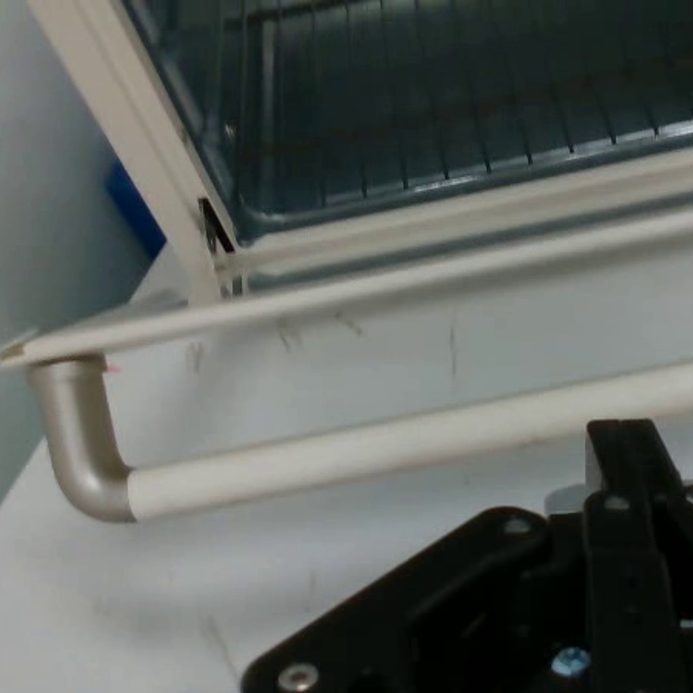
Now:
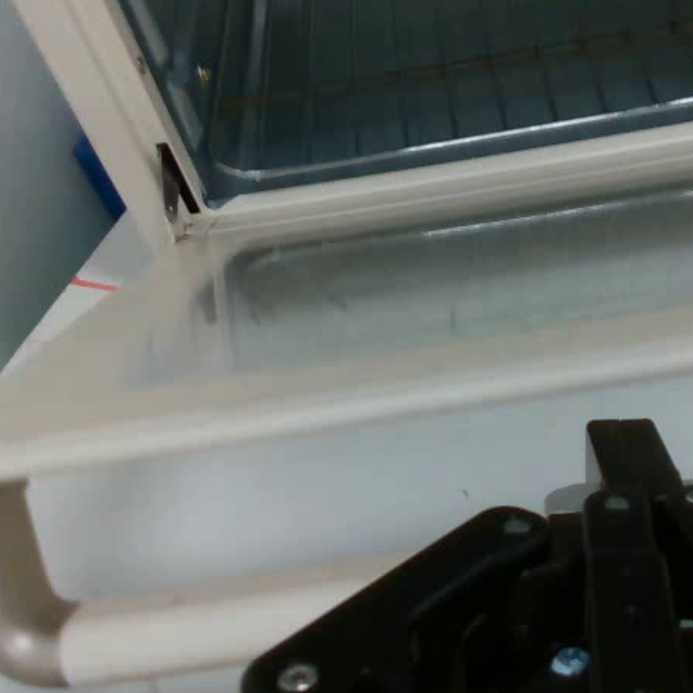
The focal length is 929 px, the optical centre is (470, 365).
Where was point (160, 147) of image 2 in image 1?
[202, 201]
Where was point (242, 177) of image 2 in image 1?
[268, 220]
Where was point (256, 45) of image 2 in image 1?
[269, 96]
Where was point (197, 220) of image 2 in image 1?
[232, 258]
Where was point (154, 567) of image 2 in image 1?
[217, 548]
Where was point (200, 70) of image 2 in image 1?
[228, 127]
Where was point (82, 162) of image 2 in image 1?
[113, 194]
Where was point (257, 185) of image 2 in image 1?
[281, 226]
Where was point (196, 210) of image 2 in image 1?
[231, 249]
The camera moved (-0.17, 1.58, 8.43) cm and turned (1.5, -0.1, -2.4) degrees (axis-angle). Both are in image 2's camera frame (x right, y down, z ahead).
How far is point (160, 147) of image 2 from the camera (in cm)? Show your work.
Match in image 1: (202, 201)
Lens distortion: small
With the camera's turn undone = (202, 201) rotated by (-1.5, 0.1, 2.4) degrees = (211, 215)
Shift in y = 215 - 147 = 68 px
Pixels from centre = 215 - 365 = -150 px
Depth = (focal length * move down - pixels from centre * move ahead) / shift = (929 * 1.58 - (-150) * 8.43) / 68 = (1467.82 - (-1264.5)) / 68 = 2732.32 / 68 = 40.2 cm
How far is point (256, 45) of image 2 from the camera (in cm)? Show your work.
Match in image 1: (269, 96)
Lens distortion: small
With the camera's turn undone = (269, 96) rotated by (-1.5, 0.1, 2.4) degrees = (283, 114)
Shift in y = 114 - 45 = 69 px
Pixels from centre = 114 - 365 = -251 px
Depth = (focal length * move down - pixels from centre * move ahead) / shift = (929 * 1.58 - (-251) * 8.43) / 69 = (1467.82 - (-2115.93)) / 69 = 3583.75 / 69 = 51.9 cm
